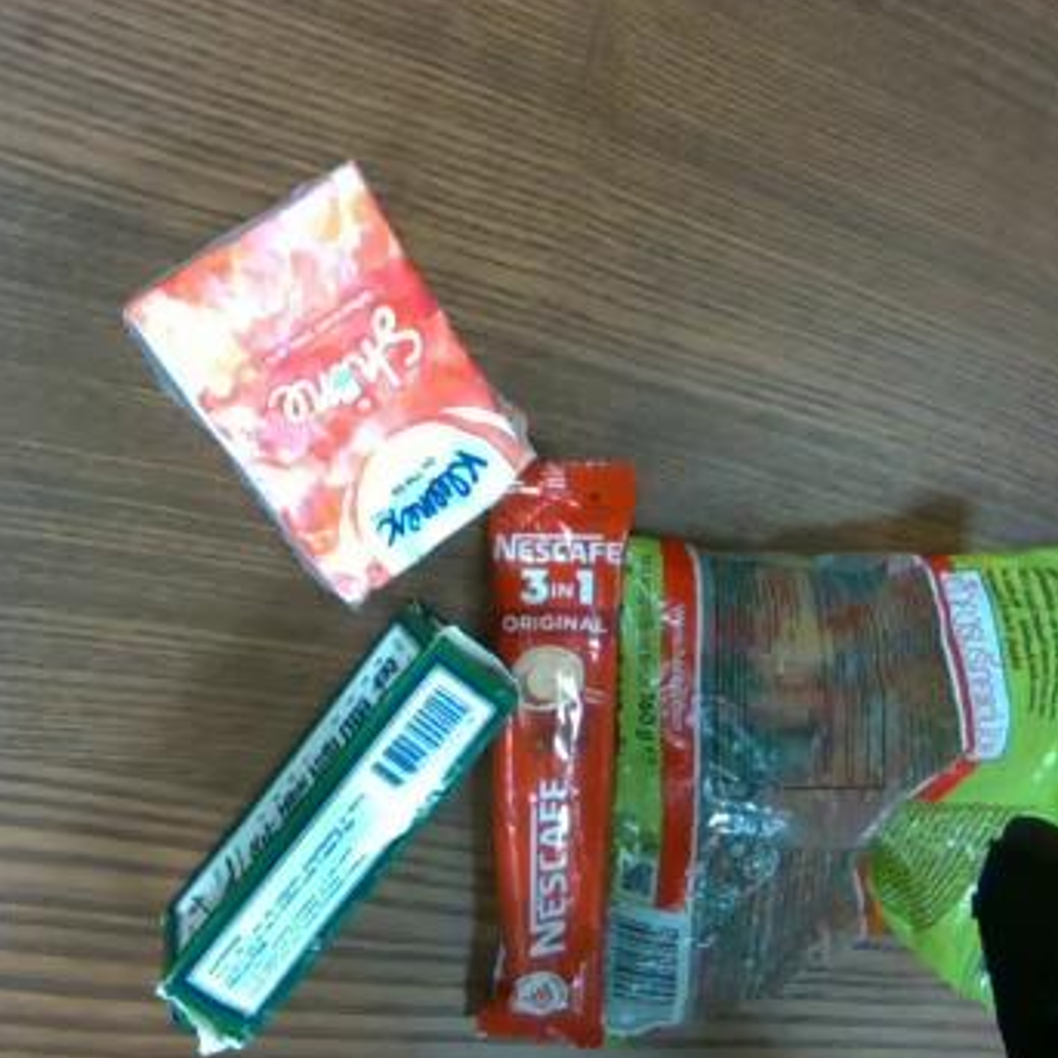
Would you mind estimating how wide the teal packet located at x=347, y=800 is (centimeters)? -> approximately 3.2cm
How big is the teal packet located at x=347, y=800 along its longest side (centimeters)? -> approximately 9.8cm
